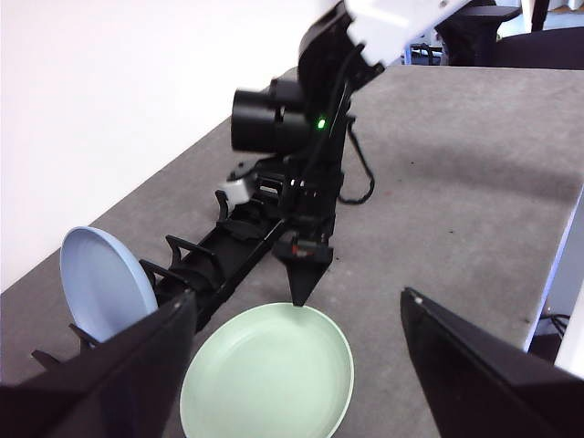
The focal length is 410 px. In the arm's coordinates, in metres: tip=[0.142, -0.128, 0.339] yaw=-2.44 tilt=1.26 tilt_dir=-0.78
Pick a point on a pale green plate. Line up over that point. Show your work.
Pale green plate: pixel (269, 378)
Going straight down, the gripper lands: below the picture
Offset right in the picture ≈ -0.125 m
Offset up in the picture ≈ 0.175 m
Picture right, in the arm's axes = (cos(yaw), sin(yaw)) = (cos(-2.44), sin(-2.44)) = (-0.764, -0.645)
Picture up, in the arm's axes = (-sin(yaw), cos(yaw)) = (0.645, -0.764)
Move = offset right · picture right + offset up · picture up = -0.125 · (-0.764, -0.645) + 0.175 · (0.645, -0.764) = (0.208, -0.053) m
Target = tip + move = (0.142, -0.128) + (0.208, -0.053) = (0.350, -0.181) m
Length of the move = √(0.208² + (-0.053)²) = 0.215 m
Already lined up (within 0.02 m)? 0.215 ≥ 0.02, so no
